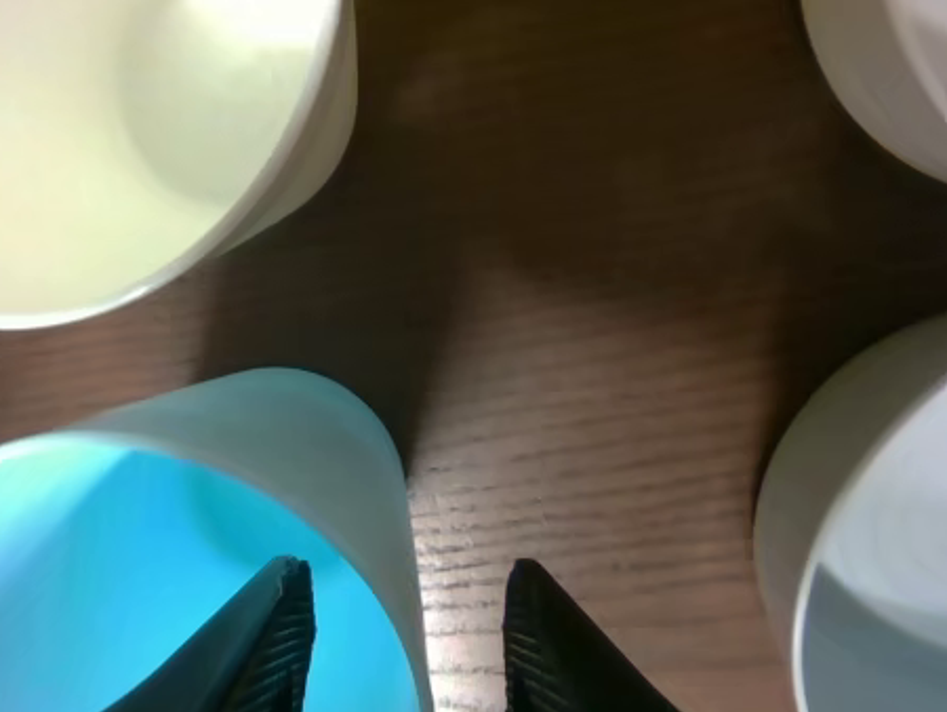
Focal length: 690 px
Prompt: How much left-right adjustment before the fingers are lined up with the white bowl located at (918,506)? A rough figure will do.
Response: right 12 centimetres

Prompt: How much left-right adjustment before the fingers are lined up with the blue cup? A rough figure will do.
Response: left 6 centimetres

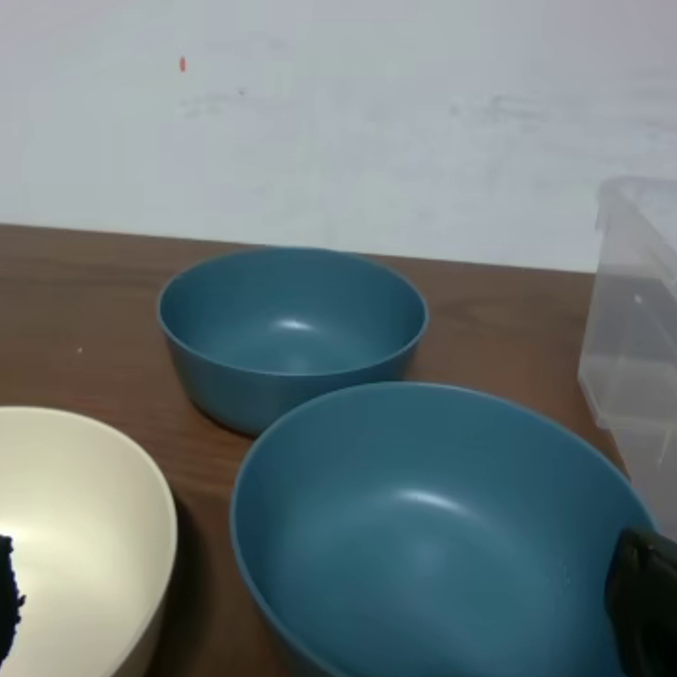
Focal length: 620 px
Prompt: How much left-right adjustment before the fingers are lined up with the white bowl located at (35,475)? A rough figure will do.
Response: left 12 centimetres

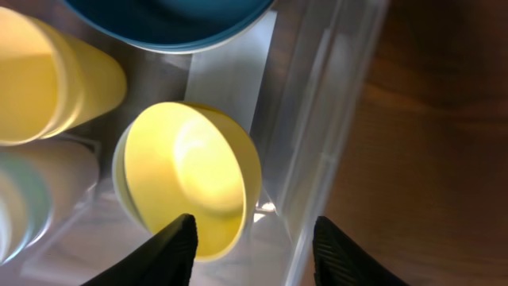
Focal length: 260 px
Prompt: How much left-right adjustment before the fingers are lined up with the container located at (327,28)? A rough figure will do.
Response: right 7 centimetres

